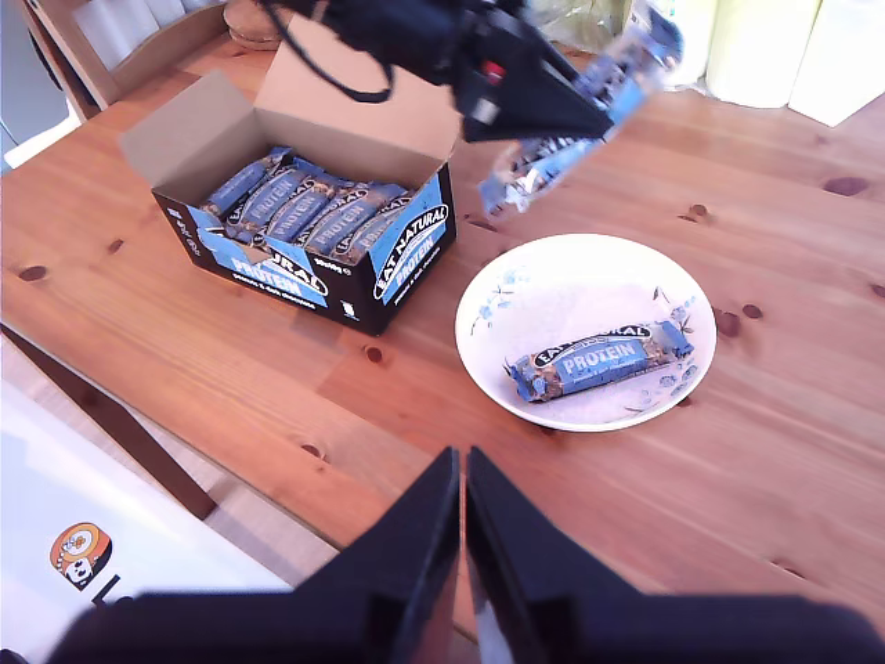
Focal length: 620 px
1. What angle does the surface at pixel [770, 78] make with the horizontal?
Approx. 88°
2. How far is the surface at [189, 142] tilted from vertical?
Approx. 41°
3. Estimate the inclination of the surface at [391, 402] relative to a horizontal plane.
Approx. 0°
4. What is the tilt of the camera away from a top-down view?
Approx. 40°
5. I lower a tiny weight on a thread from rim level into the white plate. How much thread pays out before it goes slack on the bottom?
Approx. 3.0 cm
